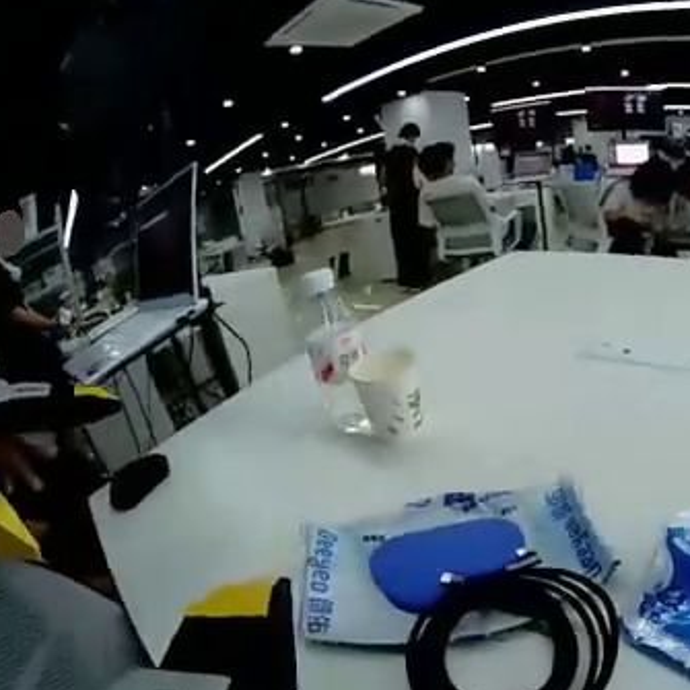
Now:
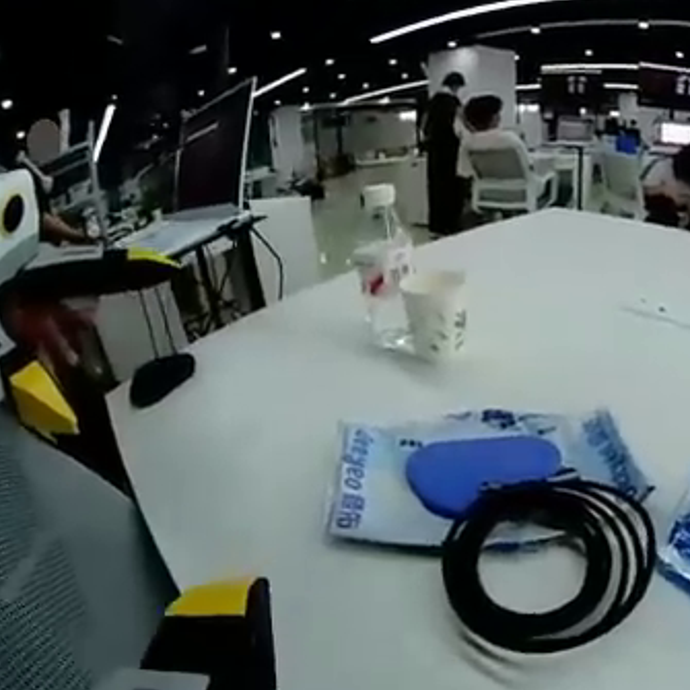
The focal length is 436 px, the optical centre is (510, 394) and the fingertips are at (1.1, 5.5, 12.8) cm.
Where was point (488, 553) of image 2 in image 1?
[455, 647]
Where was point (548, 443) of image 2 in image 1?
[510, 524]
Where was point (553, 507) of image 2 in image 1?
[515, 595]
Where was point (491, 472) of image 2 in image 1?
[453, 562]
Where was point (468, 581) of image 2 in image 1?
[435, 680]
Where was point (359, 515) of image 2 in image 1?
[327, 619]
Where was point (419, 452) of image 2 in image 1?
[381, 547]
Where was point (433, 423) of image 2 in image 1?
[394, 513]
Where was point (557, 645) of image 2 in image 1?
out of view
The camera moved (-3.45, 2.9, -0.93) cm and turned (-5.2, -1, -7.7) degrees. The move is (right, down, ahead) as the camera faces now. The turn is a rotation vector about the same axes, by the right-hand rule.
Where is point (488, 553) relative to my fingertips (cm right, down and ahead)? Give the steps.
Match in image 1: (455, 647)
Lens distortion: too large to triangulate
Estimated depth ≈ 25.3 cm
Right of the camera ≈ -1.4 cm
Down from the camera ≈ 9.7 cm
From the fingertips = (right, down, depth) − fingertips = (-1.4, 9.7, 25.3) − (1.1, 5.5, 12.8) = (-2.5, 4.2, 12.5) cm
Would closing now pinch that exact spot? no
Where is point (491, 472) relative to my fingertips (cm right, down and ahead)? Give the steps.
Match in image 1: (453, 562)
Lens distortion: too large to triangulate
Estimated depth ≈ 30.0 cm
Right of the camera ≈ -1.4 cm
Down from the camera ≈ 5.5 cm
From the fingertips = (right, down, depth) − fingertips = (-1.4, 5.5, 30.0) − (1.1, 5.5, 12.8) = (-2.5, 0.0, 17.2) cm
Would closing now pinch that exact spot? no
